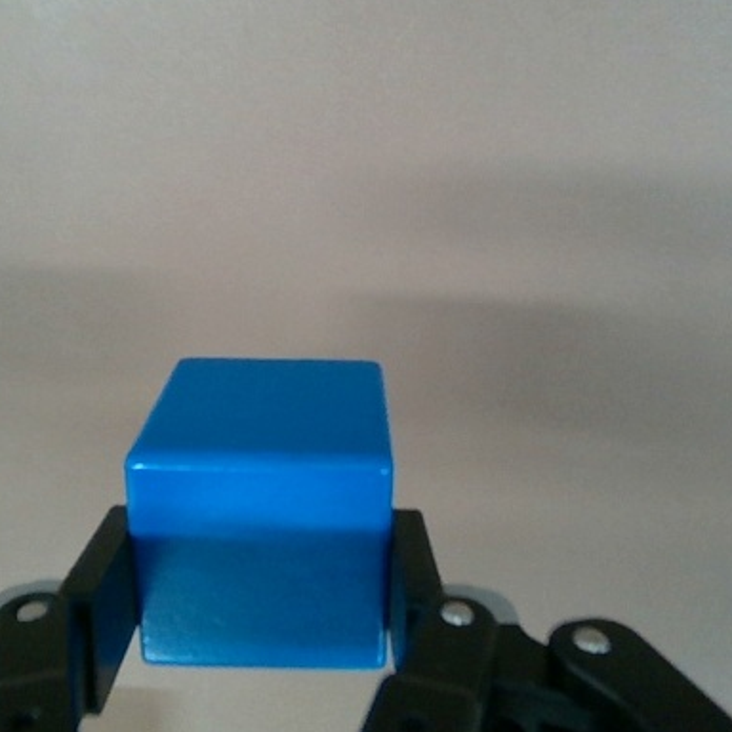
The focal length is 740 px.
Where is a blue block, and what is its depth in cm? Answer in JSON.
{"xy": [258, 517], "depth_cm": 13.4}
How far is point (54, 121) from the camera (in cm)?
33.7
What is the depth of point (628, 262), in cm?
33.9
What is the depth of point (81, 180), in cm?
34.4
